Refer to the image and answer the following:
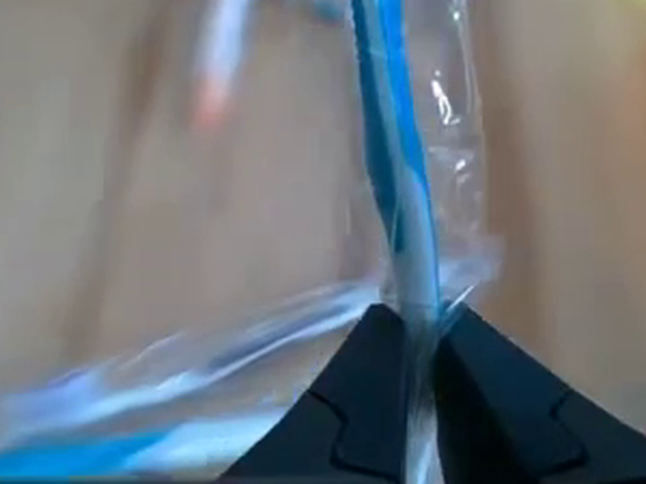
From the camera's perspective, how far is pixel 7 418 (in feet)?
0.775

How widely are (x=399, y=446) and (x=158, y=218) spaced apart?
9.06 inches

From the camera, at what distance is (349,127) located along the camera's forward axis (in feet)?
1.028

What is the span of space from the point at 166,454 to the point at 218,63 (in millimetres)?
174

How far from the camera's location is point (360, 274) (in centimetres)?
28.1

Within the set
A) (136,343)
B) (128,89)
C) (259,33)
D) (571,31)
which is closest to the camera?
(136,343)

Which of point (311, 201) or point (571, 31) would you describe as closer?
point (311, 201)

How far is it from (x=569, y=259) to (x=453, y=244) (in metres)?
0.052

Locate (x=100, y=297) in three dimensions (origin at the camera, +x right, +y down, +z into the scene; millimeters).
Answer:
(-81, 20, 262)

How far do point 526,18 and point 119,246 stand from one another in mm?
240

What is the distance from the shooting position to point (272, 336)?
0.261m

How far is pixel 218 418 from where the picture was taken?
0.801 feet

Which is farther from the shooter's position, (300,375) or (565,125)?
(565,125)

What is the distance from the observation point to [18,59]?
305 mm

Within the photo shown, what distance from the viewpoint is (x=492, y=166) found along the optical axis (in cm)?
31.5

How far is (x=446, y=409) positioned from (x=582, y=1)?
13.93 inches

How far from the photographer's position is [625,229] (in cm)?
30.9

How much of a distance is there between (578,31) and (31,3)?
0.274m

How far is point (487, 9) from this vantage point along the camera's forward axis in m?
0.361

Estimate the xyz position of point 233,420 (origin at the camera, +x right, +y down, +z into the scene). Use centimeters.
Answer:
(-3.0, 6.1, 24.3)

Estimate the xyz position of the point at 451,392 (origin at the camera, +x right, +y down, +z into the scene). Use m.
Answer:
(0.015, 0.018, 0.082)

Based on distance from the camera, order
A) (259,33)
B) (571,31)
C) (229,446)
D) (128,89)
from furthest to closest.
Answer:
(571,31), (259,33), (128,89), (229,446)
